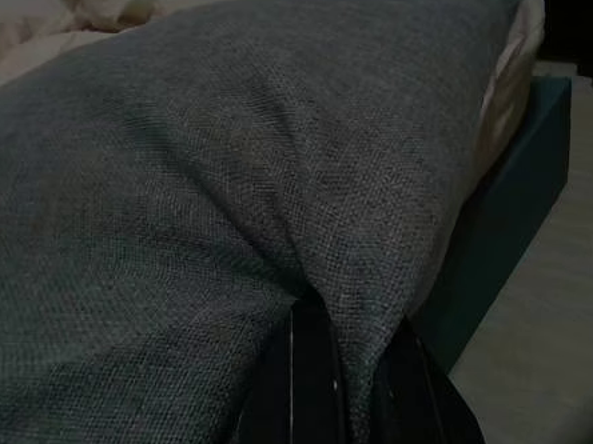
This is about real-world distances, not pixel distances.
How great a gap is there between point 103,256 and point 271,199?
37 millimetres

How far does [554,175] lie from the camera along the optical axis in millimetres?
877

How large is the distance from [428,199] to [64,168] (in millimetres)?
85

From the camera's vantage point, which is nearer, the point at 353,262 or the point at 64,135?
the point at 353,262

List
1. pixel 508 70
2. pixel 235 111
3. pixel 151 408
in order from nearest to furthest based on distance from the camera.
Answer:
pixel 151 408, pixel 235 111, pixel 508 70

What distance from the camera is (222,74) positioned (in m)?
0.135

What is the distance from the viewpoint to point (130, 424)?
0.085 meters

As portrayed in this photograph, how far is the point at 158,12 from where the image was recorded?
0.795 meters

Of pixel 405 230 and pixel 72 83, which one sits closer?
pixel 405 230

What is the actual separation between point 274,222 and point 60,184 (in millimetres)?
54

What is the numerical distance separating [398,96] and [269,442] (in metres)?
0.084

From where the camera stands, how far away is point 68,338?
0.098 meters

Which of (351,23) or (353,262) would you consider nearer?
(353,262)

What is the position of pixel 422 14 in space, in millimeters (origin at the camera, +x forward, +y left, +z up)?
(170, -40, 66)

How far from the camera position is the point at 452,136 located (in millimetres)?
122

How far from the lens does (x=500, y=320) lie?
79.3 cm

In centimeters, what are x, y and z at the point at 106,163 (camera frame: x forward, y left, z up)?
(12.6, 4.4, 1.4)

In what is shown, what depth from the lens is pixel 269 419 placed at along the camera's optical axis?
72mm

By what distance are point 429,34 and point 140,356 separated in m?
0.121

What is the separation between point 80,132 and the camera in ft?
0.446

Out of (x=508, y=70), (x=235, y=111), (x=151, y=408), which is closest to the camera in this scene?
(x=151, y=408)

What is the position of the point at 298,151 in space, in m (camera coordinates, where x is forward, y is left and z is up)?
(0.113, 0.000, 0.015)

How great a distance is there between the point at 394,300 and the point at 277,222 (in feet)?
0.104
